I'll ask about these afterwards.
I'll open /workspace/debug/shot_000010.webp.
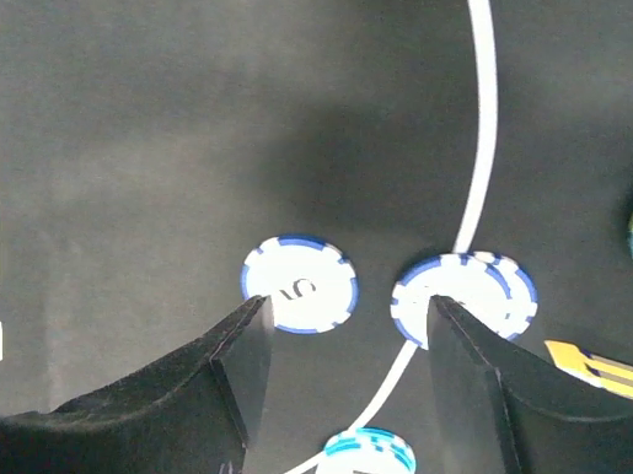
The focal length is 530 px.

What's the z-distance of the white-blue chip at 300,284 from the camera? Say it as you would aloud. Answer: eighteen centimetres
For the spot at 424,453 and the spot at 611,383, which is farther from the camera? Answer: the spot at 424,453
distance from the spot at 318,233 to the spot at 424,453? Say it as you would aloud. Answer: eleven centimetres
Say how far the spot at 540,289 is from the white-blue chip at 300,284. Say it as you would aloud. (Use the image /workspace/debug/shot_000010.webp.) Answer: eight centimetres
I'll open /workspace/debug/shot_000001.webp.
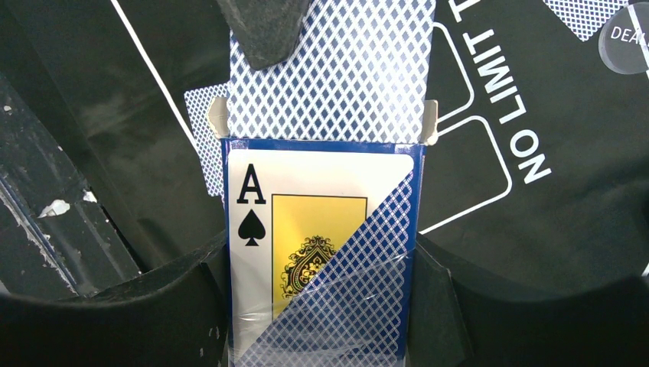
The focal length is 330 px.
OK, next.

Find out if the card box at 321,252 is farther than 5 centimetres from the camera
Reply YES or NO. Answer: YES
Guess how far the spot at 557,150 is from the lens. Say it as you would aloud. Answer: twenty-six centimetres
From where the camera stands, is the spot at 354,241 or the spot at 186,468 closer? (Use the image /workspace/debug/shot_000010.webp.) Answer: the spot at 186,468
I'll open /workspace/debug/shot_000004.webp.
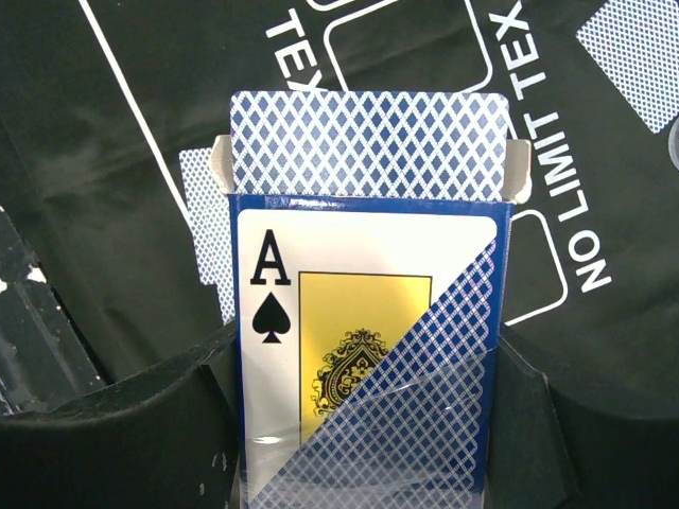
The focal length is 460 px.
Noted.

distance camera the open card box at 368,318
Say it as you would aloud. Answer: eleven centimetres
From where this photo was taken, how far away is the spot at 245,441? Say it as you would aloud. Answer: twelve centimetres
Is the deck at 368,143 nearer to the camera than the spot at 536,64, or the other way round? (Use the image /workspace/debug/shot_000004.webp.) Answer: the deck at 368,143
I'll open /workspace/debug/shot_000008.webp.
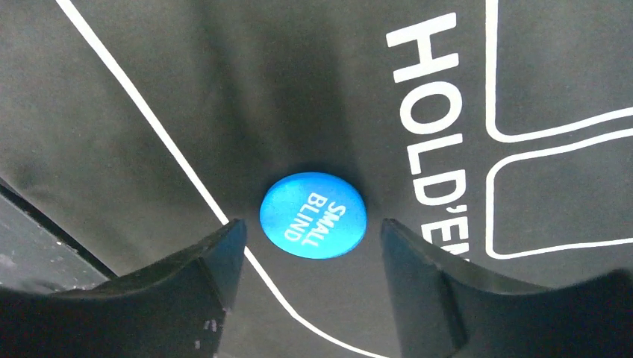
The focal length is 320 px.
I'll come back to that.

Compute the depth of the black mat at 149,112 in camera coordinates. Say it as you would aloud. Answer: thirteen centimetres
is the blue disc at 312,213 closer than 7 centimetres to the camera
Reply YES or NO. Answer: NO
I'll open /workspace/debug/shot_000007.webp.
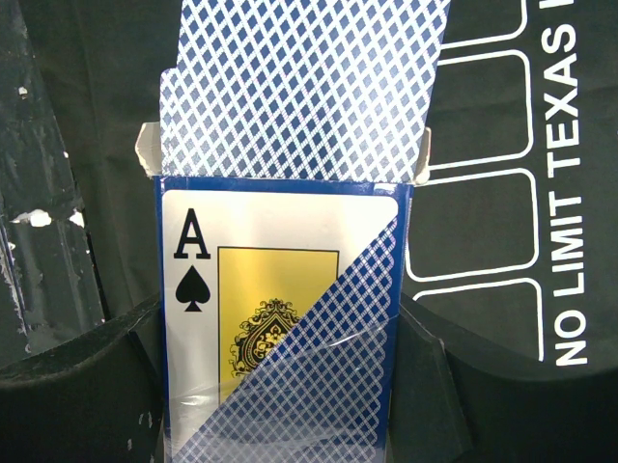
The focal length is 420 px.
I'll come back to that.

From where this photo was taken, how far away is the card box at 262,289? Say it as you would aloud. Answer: eleven centimetres
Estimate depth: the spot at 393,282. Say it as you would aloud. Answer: eleven centimetres
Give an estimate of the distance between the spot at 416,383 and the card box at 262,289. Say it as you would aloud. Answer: five centimetres
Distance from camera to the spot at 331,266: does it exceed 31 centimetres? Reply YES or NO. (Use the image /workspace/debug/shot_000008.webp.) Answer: NO
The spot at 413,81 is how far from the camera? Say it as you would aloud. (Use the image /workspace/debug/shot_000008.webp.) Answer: eleven centimetres
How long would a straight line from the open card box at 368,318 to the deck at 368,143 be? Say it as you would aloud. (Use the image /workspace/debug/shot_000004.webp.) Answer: four centimetres
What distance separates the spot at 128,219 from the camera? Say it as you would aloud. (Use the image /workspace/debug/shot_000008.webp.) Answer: sixteen centimetres
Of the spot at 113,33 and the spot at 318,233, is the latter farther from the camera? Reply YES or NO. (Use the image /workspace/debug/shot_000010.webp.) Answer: YES
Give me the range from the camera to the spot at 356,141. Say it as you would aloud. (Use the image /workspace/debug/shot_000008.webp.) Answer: thirteen centimetres
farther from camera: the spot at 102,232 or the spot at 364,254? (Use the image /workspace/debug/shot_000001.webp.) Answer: the spot at 102,232
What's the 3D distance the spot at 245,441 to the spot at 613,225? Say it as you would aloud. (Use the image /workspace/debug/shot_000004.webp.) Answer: twenty-nine centimetres
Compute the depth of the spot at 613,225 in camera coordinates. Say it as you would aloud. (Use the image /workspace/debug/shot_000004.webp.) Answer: thirty centimetres
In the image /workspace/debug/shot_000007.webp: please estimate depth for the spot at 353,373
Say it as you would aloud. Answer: eleven centimetres
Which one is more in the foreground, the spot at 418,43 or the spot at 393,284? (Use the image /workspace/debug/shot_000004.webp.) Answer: the spot at 393,284
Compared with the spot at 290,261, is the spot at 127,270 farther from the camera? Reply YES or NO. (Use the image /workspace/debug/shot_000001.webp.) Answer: YES
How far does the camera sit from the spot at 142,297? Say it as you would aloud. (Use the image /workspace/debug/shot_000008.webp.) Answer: seven centimetres
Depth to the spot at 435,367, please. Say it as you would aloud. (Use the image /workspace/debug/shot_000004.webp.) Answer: eleven centimetres
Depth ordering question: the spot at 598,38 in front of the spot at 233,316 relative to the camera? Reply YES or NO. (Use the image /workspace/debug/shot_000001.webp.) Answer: NO
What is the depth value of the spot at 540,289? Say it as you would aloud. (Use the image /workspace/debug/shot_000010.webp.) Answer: seventeen centimetres
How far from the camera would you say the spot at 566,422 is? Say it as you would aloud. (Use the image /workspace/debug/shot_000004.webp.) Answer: seven centimetres
